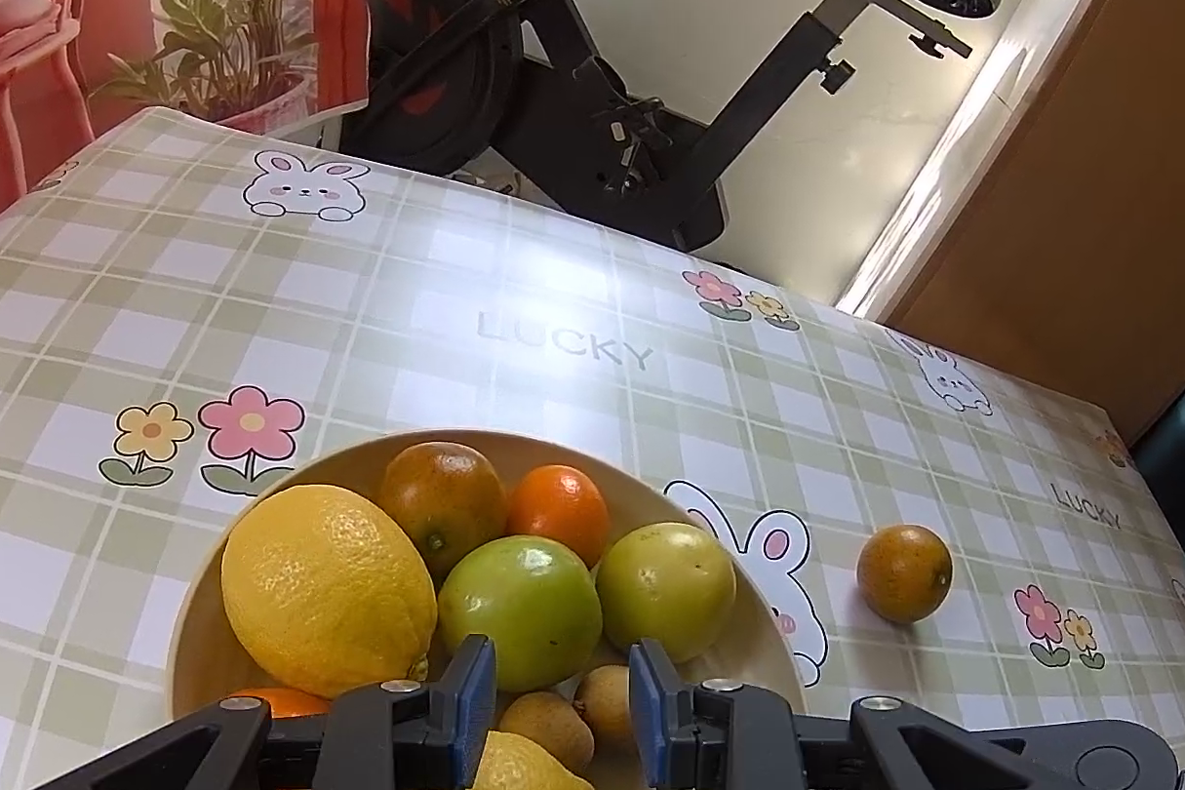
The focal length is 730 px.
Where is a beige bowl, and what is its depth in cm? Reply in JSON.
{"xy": [212, 665], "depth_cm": 17.8}
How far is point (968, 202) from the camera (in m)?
0.576
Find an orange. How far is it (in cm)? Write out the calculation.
Pixel: (559, 502)
Opposite edges: (514, 490), (610, 529)
Size in pixels = sqrt((610 - 514)^2 + (529 - 490)^2) = 104 px
Real size: about 3.5 cm
Depth = focal length * real size / size in pixels = 730 * 3.5 / 104 = 24.6 cm
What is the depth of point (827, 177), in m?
1.133
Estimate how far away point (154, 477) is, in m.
0.229
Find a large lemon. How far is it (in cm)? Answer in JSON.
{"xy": [326, 590], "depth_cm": 16.7}
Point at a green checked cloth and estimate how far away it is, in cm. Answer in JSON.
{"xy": [207, 308], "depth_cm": 28.9}
